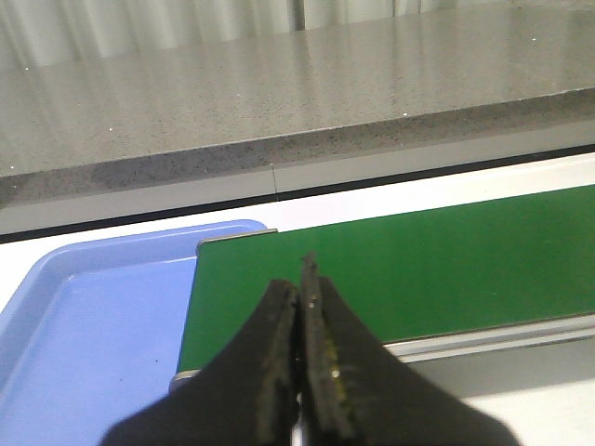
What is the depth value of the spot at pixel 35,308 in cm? 46.8
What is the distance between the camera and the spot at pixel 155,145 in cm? 59.3
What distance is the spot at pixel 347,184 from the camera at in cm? 63.1
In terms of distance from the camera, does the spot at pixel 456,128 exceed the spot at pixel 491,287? Yes
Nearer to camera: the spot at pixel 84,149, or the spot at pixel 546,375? spot at pixel 546,375
